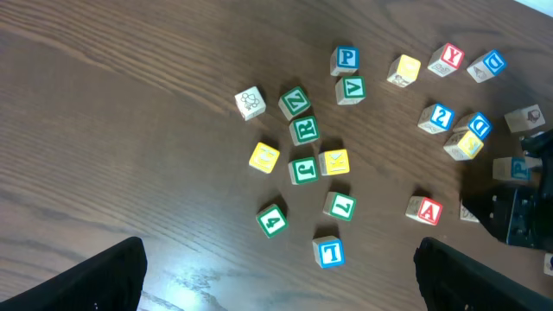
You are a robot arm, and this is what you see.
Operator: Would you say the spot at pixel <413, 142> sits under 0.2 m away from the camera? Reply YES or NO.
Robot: NO.
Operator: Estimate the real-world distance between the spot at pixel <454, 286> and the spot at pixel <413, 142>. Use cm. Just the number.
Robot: 37.1
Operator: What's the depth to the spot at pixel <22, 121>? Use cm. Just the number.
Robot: 35.0
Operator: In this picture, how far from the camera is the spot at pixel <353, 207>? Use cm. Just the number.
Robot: 35.7
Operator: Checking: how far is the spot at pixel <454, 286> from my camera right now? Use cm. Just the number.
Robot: 7.3
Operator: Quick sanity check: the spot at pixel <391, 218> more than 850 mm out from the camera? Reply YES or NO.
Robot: NO.
